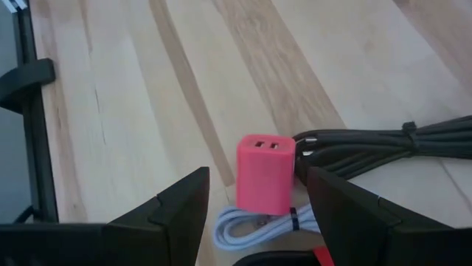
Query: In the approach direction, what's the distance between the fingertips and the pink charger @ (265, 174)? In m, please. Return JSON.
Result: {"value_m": 0.021}
